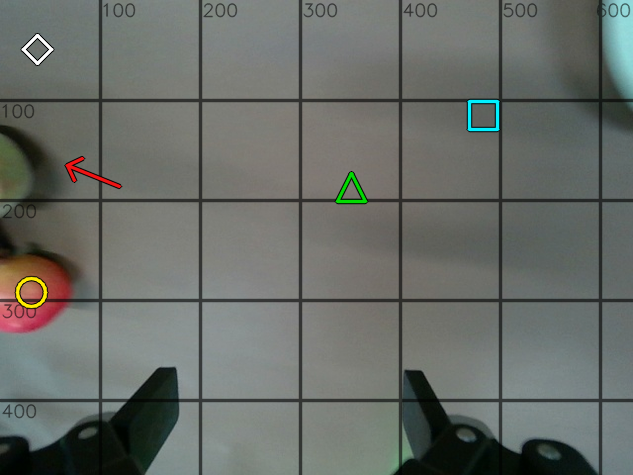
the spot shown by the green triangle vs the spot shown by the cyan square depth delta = 5 centimeters
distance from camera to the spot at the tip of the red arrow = 34 centimeters
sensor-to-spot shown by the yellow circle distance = 37 centimeters
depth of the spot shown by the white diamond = 28 centimeters
